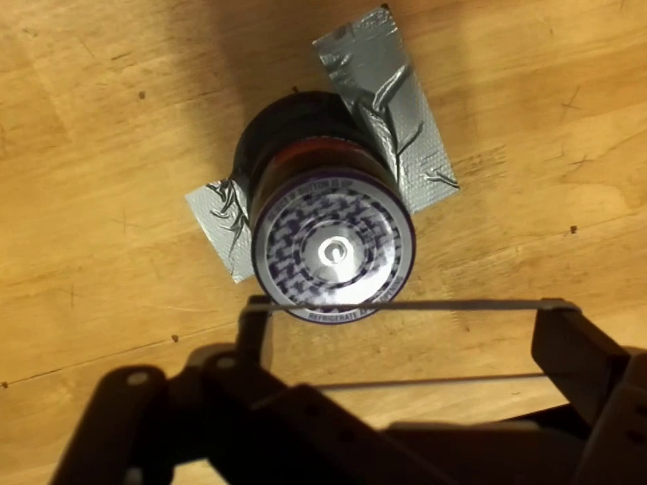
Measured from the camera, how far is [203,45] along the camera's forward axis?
29.3 centimetres

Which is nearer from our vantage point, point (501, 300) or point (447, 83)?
point (447, 83)

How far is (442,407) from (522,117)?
0.761 ft

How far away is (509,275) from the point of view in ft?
1.190

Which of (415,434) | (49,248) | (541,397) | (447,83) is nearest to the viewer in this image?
(415,434)

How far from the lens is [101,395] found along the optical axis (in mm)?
102

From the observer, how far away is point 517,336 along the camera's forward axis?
0.382 metres

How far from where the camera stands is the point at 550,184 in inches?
13.37

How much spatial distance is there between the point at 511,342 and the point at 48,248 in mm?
343

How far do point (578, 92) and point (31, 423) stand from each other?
46.2cm

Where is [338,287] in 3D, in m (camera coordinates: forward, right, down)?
(0.206, 0.006, 0.019)

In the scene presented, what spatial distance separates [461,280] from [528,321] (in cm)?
6.6

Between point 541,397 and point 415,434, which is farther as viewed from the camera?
point 541,397

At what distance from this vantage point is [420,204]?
337 millimetres

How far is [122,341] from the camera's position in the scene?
361mm

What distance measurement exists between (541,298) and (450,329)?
2.78 inches

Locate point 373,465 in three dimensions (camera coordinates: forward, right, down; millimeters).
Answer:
(77, 8, 35)

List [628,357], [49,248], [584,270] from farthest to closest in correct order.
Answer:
[584,270], [49,248], [628,357]

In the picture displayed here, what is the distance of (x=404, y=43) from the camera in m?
0.301

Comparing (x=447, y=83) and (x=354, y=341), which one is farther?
(x=354, y=341)

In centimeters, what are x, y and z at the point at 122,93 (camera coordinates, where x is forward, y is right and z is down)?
(30.0, -12.2, -9.1)

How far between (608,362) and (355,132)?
7.50 inches

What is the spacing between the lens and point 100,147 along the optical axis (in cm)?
31.0
